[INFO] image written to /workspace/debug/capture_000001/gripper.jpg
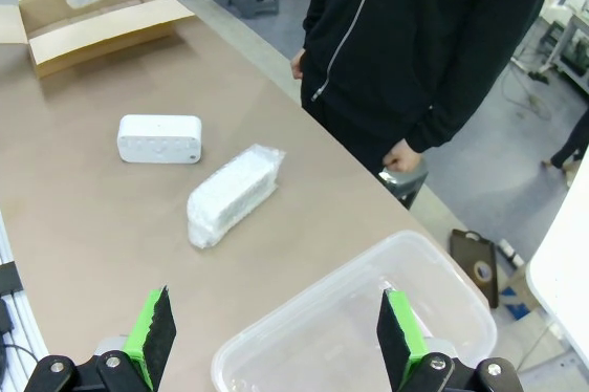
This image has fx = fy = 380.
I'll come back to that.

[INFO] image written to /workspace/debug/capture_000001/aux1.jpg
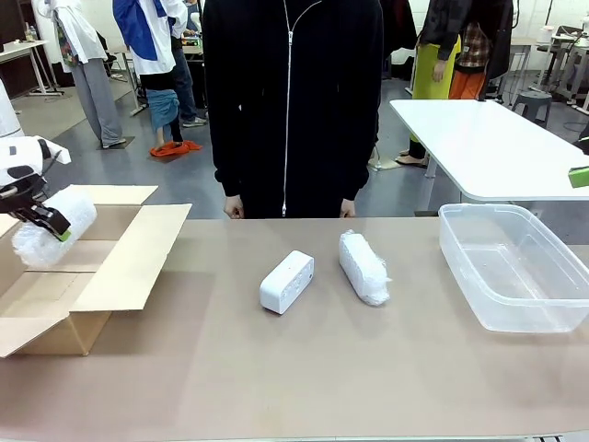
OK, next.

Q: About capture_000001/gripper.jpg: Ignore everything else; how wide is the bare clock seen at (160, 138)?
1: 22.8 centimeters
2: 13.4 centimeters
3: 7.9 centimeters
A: 3: 7.9 centimeters
